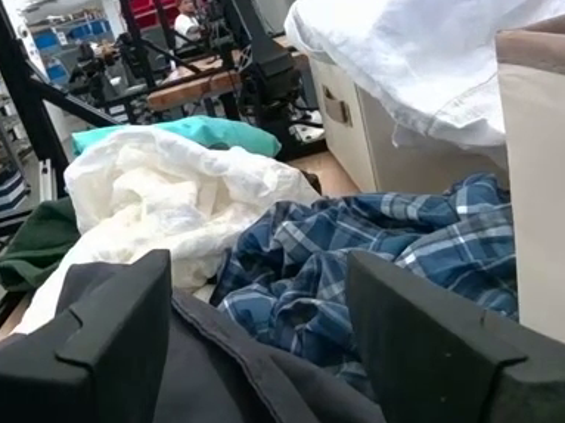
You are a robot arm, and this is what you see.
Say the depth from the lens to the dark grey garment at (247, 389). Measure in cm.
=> 18.5 cm
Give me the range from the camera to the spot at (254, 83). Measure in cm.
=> 72.0 cm
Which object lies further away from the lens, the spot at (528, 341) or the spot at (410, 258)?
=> the spot at (410, 258)
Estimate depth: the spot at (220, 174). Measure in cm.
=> 40.7 cm
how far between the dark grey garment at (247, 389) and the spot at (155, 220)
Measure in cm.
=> 21.5 cm
